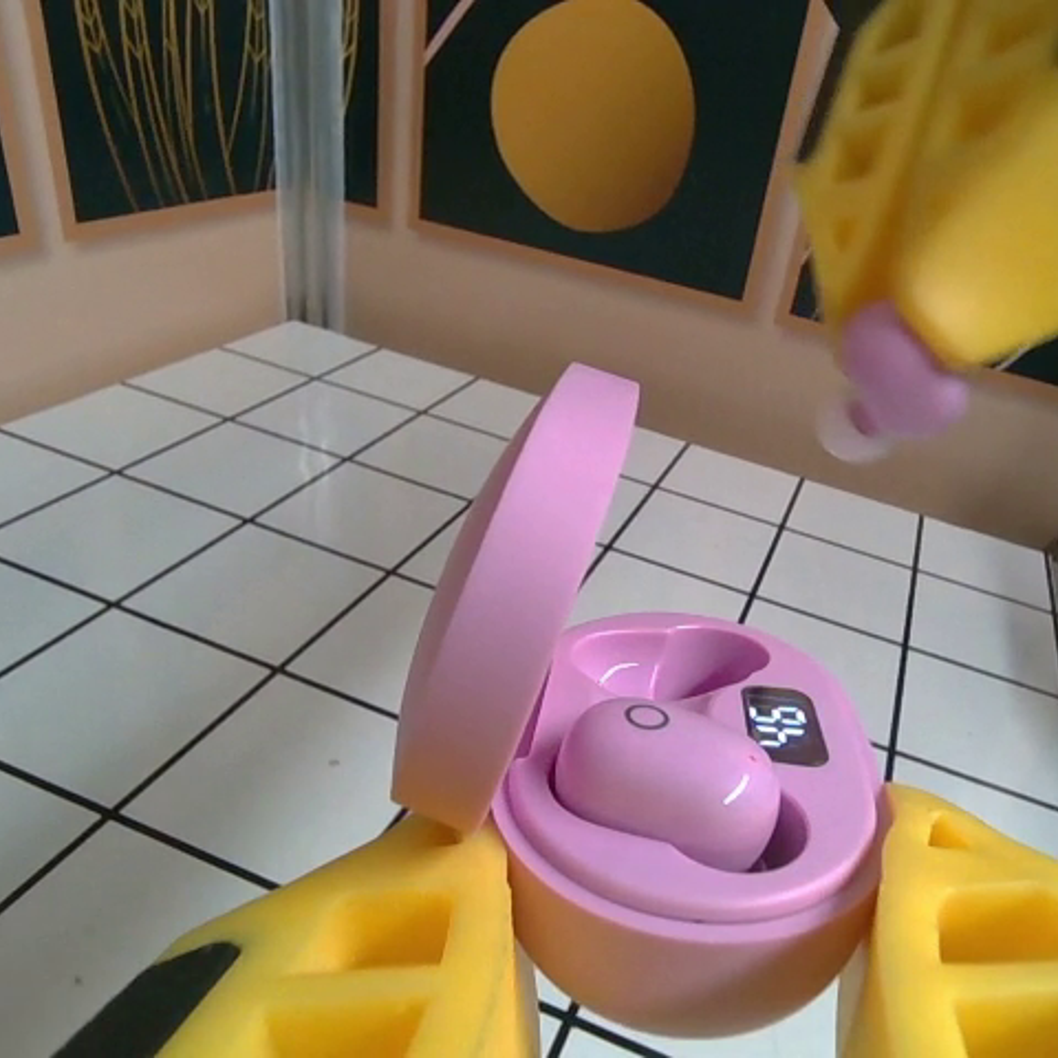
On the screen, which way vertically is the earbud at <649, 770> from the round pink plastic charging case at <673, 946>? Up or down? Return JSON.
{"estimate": "up"}
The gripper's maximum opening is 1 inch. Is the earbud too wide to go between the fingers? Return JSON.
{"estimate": false}
